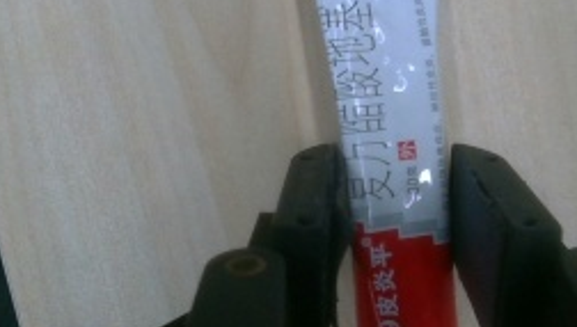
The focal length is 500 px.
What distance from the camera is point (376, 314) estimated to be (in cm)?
8.9

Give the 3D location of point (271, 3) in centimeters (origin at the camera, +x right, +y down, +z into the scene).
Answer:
(-0.4, -3.6, 11.1)

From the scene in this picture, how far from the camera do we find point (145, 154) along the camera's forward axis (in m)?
0.118

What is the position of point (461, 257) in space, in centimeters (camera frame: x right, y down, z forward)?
(3.1, 1.7, 8.6)

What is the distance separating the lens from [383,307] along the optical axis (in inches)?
3.46

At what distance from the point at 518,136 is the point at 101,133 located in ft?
0.313

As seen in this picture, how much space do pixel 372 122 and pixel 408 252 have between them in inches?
0.94

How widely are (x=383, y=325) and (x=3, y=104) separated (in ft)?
0.318

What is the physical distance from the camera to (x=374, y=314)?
89 millimetres

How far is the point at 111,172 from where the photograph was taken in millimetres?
120

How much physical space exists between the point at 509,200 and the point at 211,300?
46mm

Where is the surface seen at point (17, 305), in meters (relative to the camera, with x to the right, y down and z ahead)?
(-0.063, 0.033, 0.125)

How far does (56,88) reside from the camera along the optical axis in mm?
119

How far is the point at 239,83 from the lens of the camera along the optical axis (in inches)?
4.49

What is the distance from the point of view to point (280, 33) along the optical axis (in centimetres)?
11.2

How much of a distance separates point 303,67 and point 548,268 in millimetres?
67

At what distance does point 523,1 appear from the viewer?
0.345 feet

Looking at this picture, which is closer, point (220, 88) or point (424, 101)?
point (424, 101)
